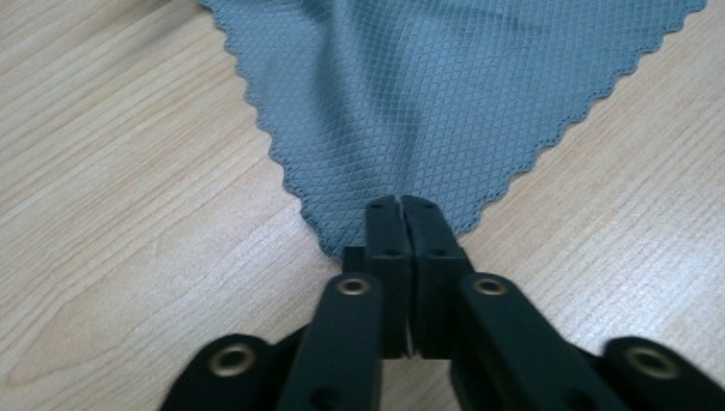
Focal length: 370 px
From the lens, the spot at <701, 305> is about 10.0cm away.
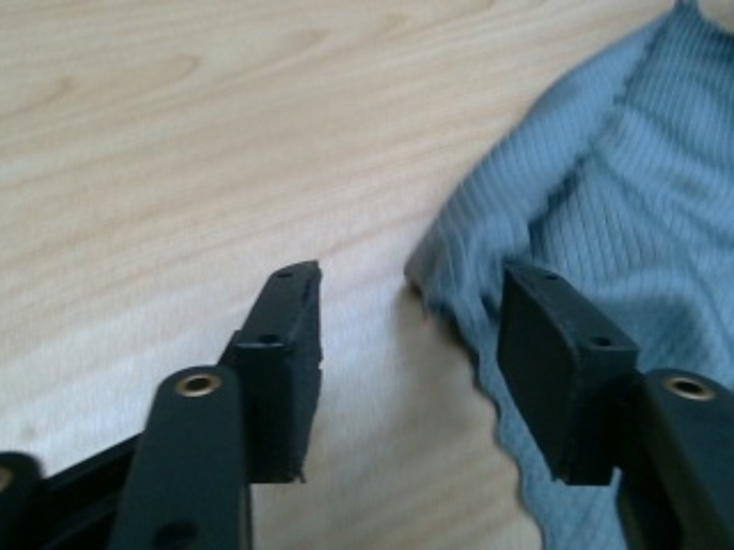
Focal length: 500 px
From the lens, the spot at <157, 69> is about 17.3cm away.
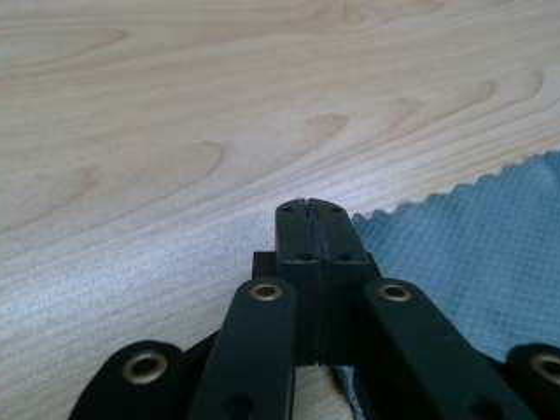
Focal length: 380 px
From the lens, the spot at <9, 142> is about 11.6cm away.
